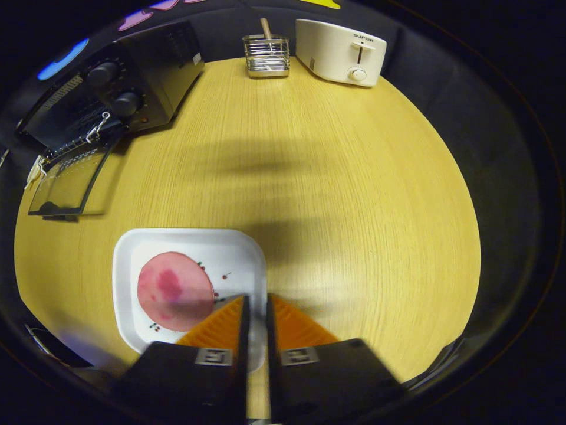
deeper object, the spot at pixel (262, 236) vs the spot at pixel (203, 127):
the spot at pixel (203, 127)
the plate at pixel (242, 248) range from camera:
16.8 cm
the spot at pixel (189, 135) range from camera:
21.2 cm
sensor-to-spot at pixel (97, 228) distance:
16.5 cm
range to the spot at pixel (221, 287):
15.6 cm
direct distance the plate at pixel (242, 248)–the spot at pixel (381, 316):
17.1 cm
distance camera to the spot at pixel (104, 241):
16.0 cm
